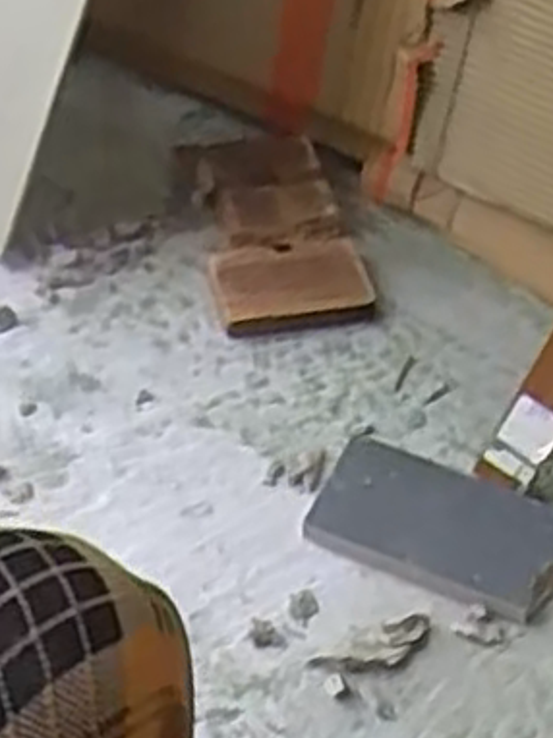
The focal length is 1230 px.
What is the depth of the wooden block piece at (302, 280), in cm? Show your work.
Edge pixels: (212, 296), (369, 272)
True span ≈ 12.9 cm
Span in pixels = √((369 − 212)² + (296 − 272)²) = 159 px
Distance = focal length × true span ÷ span in pixels = 1230 × 12.9 ÷ 159 = 99.8 cm
